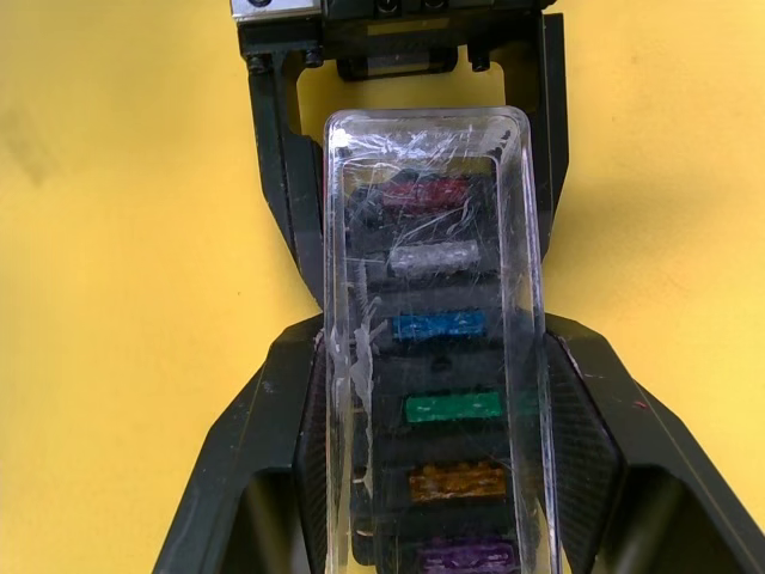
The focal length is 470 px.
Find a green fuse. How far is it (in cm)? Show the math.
Pixel: (473, 405)
Opposite edges: (405, 410), (499, 404)
Apparent size = √((499 − 405)² + (410 − 404)²) = 94 px
Real size ≈ 1.8 cm
Depth = focal length × real size / apparent size = 470 × 1.8 / 94 = 9.0 cm
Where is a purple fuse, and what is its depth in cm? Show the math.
Pixel: (466, 555)
Opposite edges: (418, 556), (515, 556)
Apparent size = 515 − 418 = 97 px
Real size ≈ 1.9 cm
Depth = focal length × real size / apparent size = 470 × 1.9 / 97 = 9.2 cm
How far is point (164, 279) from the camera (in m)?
0.135
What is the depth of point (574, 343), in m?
0.078
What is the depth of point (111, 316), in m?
0.133
